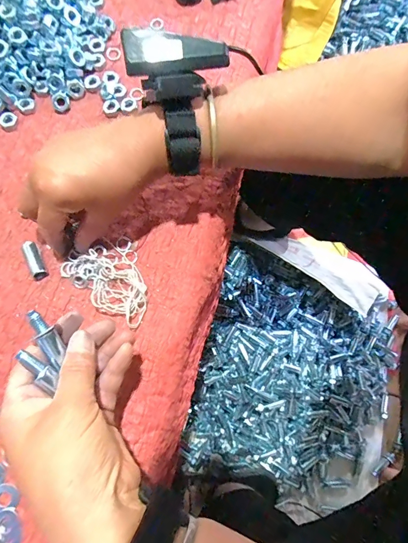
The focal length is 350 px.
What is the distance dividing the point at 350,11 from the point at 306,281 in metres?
0.667

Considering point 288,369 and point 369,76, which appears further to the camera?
point 288,369

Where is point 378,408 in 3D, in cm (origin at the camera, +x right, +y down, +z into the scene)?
(34.5, 27.0, 69.4)

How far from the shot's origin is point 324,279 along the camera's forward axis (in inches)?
28.19

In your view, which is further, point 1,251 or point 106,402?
point 1,251

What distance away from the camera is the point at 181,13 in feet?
1.273

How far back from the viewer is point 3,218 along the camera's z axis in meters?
0.340

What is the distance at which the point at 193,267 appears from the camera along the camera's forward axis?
0.326 meters

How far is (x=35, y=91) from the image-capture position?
0.367m

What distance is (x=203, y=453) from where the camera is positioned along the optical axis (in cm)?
68.2

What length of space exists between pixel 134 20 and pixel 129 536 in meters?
0.467

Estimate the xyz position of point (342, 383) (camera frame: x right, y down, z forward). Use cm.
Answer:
(26.3, 21.2, 66.8)

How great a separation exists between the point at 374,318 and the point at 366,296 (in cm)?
6.1

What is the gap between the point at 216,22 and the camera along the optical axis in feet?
1.266

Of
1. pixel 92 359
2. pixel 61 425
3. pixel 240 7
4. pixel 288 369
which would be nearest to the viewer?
pixel 61 425

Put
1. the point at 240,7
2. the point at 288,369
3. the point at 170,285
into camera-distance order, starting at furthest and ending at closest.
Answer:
the point at 288,369, the point at 240,7, the point at 170,285

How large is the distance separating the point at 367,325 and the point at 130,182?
62.1 cm

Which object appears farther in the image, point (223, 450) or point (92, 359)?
point (223, 450)

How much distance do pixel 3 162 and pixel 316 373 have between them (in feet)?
1.938

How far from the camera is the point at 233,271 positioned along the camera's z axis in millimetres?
743

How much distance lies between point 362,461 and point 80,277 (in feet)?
2.151

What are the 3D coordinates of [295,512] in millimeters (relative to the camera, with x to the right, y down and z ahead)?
(171, 451, 658)

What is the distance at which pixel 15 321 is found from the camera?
308 mm
